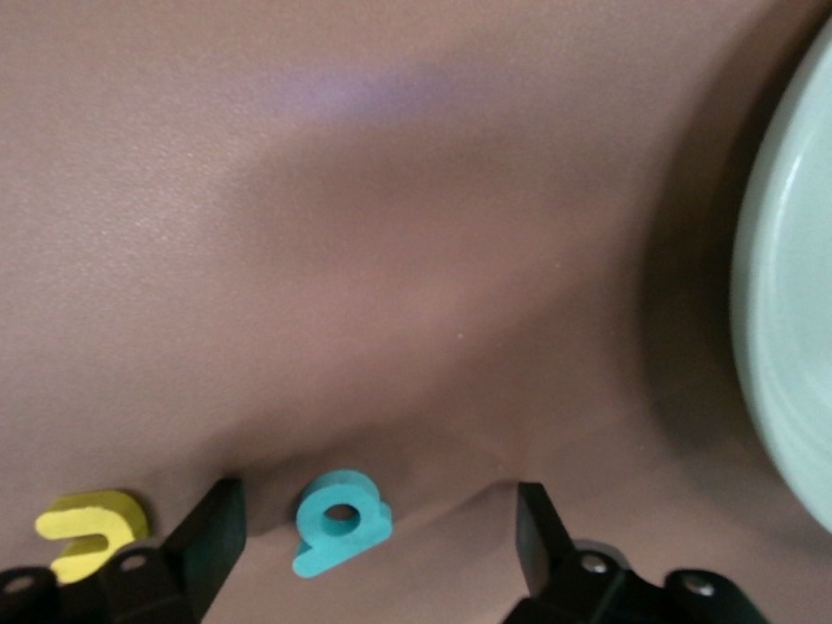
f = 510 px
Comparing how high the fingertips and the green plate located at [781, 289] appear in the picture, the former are lower.
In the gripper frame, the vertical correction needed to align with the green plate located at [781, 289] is 0.069 meters up.
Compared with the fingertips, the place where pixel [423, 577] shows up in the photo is lower.
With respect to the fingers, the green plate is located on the right.
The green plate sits 0.133 meters from the camera.
